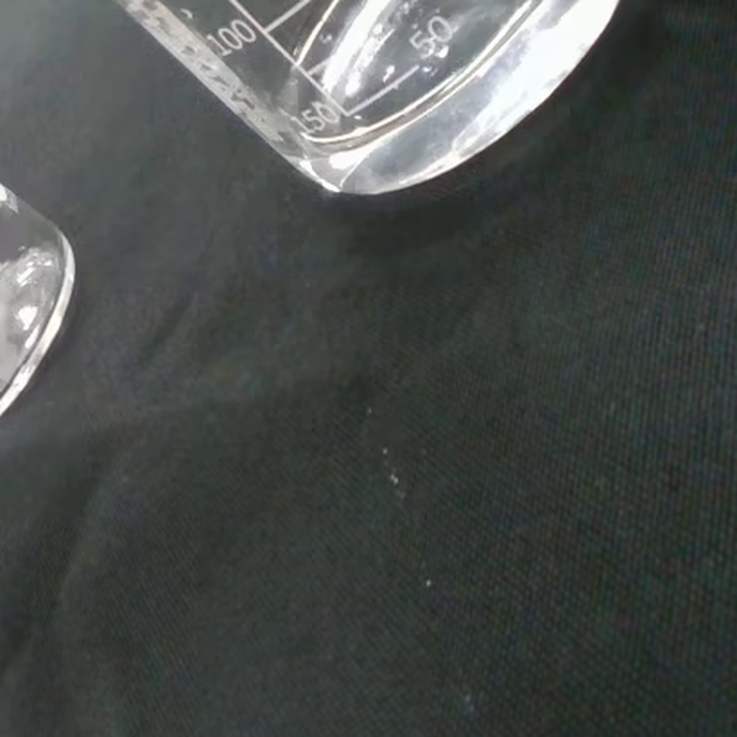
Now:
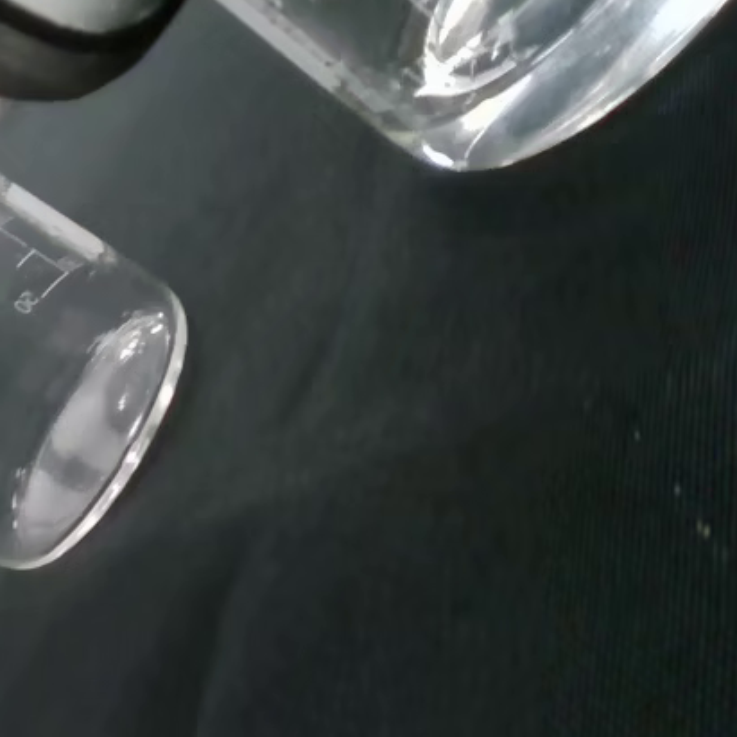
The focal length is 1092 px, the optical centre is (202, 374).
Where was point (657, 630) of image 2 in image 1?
[362, 542]
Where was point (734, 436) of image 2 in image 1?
[429, 418]
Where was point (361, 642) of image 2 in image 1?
[181, 538]
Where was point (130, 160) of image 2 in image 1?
[35, 89]
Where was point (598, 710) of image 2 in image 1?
[320, 591]
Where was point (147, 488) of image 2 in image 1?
[32, 404]
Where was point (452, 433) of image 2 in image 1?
[263, 390]
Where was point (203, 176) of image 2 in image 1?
[100, 125]
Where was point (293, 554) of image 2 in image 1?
[141, 470]
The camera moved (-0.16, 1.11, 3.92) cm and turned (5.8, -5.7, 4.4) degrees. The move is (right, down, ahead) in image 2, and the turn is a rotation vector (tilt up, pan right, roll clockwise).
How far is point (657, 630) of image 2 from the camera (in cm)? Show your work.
In image 1: (362, 542)
Lens distortion: small
Corrected for the turn = (362, 542) rotated by (-5.8, 5.7, -4.4) degrees = (497, 644)
Parallax in x = 497 - 657 = -160 px
Pixels from centre = 497 - 202 = 295 px
Depth = (focal length · move right - pixels from centre · move ahead) / parallax = (1092 · (-0.16) - 295 · 3.92) / (-160) = (-174.72 - 1156.4) / (-160) = -1331.12 / (-160) = 8.3 cm
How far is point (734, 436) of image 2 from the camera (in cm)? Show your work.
In image 1: (429, 418)
Lens distortion: small
Corrected for the turn = (429, 418) rotated by (-5.8, 5.7, -4.4) degrees = (555, 510)
Parallax in x = 555 - 734 = -179 px
Pixels from centre = 555 - 202 = 353 px
Depth = (focal length · move right - pixels from centre · move ahead) / parallax = (1092 · (-0.16) - 353 · 3.92) / (-179) = (-174.72 - 1383.76) / (-179) = -1558.48 / (-179) = 8.7 cm
